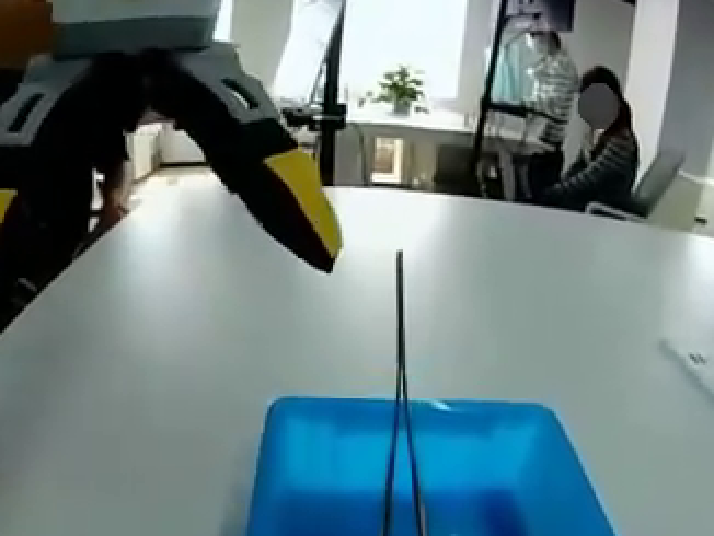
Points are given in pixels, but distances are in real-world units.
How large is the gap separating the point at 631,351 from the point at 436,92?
12.964 feet

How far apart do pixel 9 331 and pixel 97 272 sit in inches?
4.83

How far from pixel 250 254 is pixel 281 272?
56 mm

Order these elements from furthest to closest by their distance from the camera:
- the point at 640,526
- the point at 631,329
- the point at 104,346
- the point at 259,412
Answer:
the point at 631,329 → the point at 104,346 → the point at 259,412 → the point at 640,526

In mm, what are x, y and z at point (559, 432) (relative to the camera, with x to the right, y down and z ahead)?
(83, 66, 168)

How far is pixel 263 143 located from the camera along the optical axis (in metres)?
0.17

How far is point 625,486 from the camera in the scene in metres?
0.20

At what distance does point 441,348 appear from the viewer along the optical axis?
0.32 m

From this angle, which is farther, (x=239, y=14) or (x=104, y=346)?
(x=239, y=14)

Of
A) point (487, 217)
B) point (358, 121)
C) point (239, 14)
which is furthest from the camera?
point (239, 14)

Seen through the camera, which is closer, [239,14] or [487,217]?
[487,217]

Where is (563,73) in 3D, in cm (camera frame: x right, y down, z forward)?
(92.5, -95.1, 187.8)

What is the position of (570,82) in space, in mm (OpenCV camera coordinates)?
(973, -926, 1912)

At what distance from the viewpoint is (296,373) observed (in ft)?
0.94

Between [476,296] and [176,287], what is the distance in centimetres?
26.9

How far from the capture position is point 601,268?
0.52 metres

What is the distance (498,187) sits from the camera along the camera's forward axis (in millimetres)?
2334

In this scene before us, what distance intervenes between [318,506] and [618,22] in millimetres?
4854

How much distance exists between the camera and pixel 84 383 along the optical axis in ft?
0.84

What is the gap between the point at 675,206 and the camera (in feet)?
9.85

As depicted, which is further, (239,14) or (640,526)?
(239,14)

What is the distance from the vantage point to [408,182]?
332.4cm

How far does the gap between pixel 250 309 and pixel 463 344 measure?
6.56 inches
